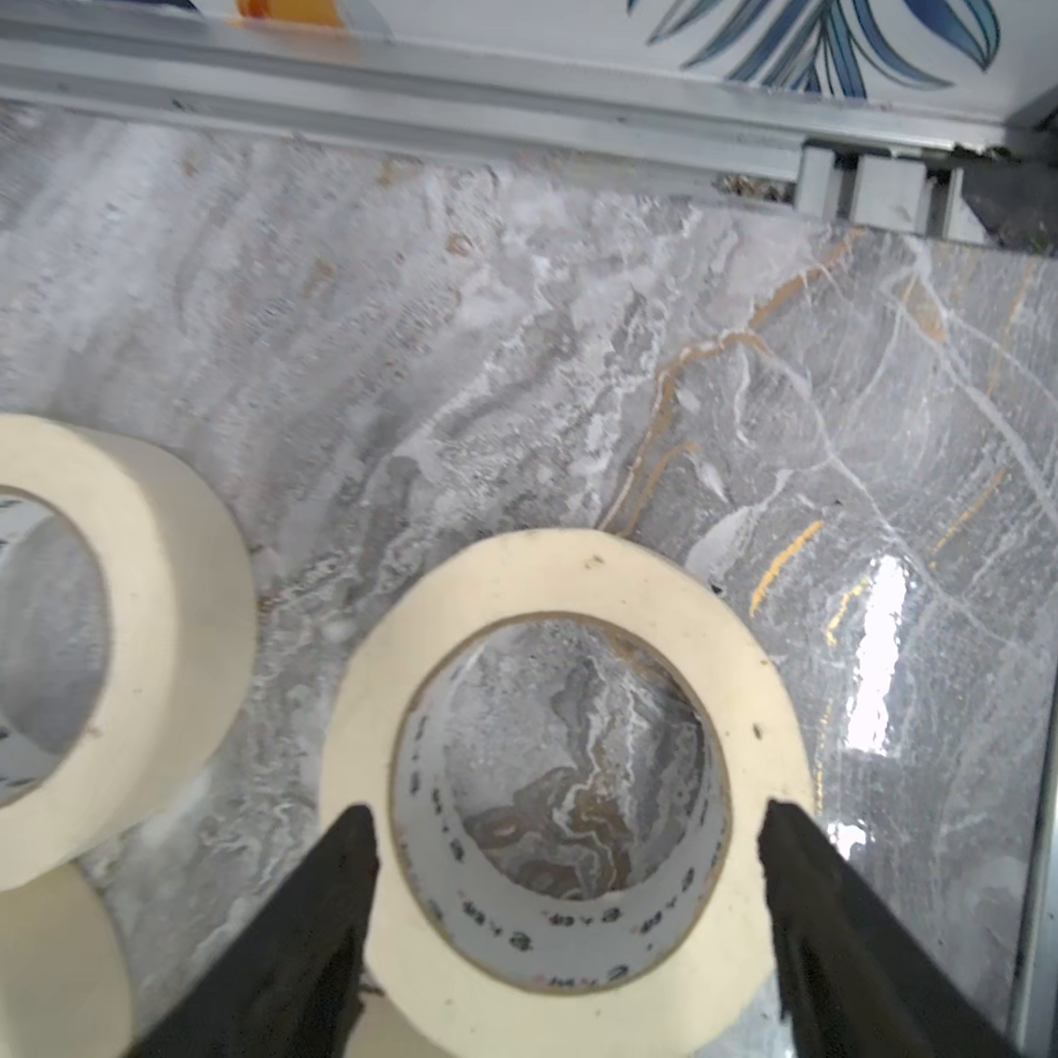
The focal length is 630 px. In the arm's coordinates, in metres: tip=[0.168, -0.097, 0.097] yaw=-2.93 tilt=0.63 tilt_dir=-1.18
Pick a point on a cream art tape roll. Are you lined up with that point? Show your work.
Cream art tape roll: at (514, 970)
Where the gripper would land if lowered vertically: (616, 723)
Gap right in the image ≈ -0.021 m
Gap up in the image ≈ -0.046 m
Image right, in the arm's axes = (cos(yaw), sin(yaw)) = (cos(-2.93), sin(-2.93)) = (-0.978, -0.210)
Image up, in the arm's axes = (-sin(yaw), cos(yaw)) = (0.210, -0.978)
Move = gap right × image right + gap up × image up = -0.021 × (-0.978, -0.210) + (-0.046) × (0.210, -0.978) = (0.011, 0.049) m
Goal = tip + move = (0.168, -0.097) + (0.011, 0.049) = (0.179, -0.048) m
Distance to move = √(0.011² + 0.049²) = 0.050 m
Lined up (within 0.02 m)? 0.050 ≥ 0.02, so no
